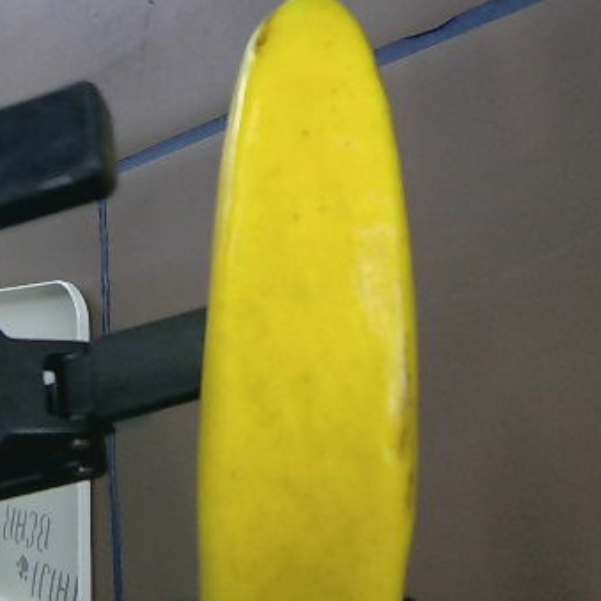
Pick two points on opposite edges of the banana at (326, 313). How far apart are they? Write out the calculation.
Real span ≈ 3.2 cm
Endpoints: (208, 313), (415, 313)
Span in the image = 415 - 208 = 207 px
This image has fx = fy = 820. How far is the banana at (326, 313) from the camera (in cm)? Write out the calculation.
Distance from the camera = focal length · real span / span in the image = 820 · 3.2 / 207 = 12.7 cm
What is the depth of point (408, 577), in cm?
38.9
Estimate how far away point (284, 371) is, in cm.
12.2
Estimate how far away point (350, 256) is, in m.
0.13
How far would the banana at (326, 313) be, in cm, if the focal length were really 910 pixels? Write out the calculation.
Distance from the camera = focal length · real span / span in the image = 910 · 3.2 / 207 = 14.1 cm
